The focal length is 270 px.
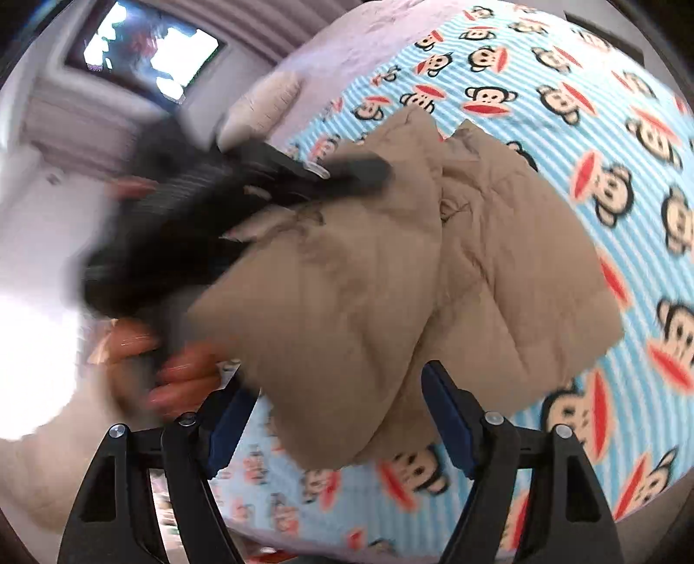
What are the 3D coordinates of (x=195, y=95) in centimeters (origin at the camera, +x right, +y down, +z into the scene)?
(-102.4, -142.3, 127.1)

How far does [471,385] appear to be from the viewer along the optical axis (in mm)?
172

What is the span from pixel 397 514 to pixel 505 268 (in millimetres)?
242

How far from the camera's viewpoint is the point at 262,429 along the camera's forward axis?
362mm

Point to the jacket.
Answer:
[433, 269]

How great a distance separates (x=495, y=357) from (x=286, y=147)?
595 millimetres

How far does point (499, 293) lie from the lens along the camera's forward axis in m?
0.185

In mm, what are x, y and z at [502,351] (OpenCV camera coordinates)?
(121, 41, 170)

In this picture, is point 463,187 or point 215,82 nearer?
point 463,187

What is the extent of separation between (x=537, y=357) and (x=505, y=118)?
28.5 cm

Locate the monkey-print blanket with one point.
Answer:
(607,130)

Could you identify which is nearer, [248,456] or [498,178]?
[498,178]

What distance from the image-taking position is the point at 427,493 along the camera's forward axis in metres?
0.180

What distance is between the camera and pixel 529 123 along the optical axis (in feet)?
0.668

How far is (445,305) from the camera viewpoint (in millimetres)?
204

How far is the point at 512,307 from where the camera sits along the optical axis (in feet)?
0.581

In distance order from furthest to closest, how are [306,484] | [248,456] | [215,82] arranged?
[215,82] → [248,456] → [306,484]

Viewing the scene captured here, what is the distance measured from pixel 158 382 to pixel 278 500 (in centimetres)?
29.5

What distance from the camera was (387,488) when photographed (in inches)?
8.10
